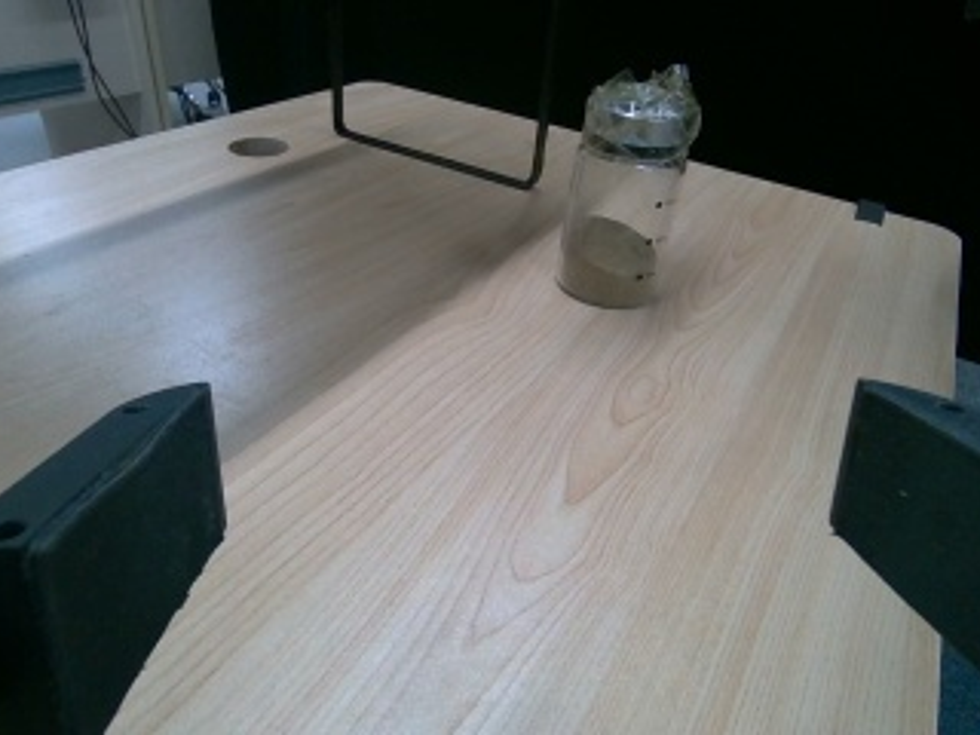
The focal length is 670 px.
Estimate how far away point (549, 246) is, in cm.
57.8
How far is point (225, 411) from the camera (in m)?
0.37
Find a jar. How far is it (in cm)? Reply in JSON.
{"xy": [623, 191], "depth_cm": 45.8}
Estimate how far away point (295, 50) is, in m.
1.47
